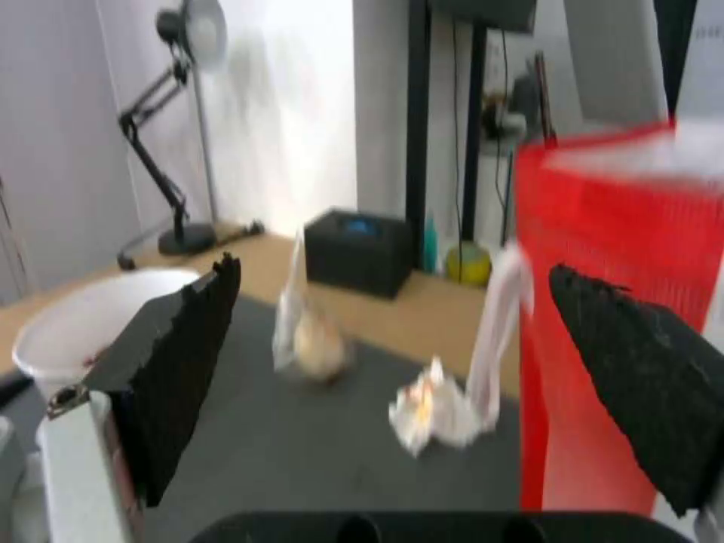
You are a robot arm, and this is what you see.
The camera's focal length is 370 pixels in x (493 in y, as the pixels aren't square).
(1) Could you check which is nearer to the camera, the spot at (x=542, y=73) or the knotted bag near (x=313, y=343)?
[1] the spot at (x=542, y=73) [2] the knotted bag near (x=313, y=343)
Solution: 2
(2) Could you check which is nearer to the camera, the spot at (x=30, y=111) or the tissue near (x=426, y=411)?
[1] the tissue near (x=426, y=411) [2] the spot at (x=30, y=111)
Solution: 1
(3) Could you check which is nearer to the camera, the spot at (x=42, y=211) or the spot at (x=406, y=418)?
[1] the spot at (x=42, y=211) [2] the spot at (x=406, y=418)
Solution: 2
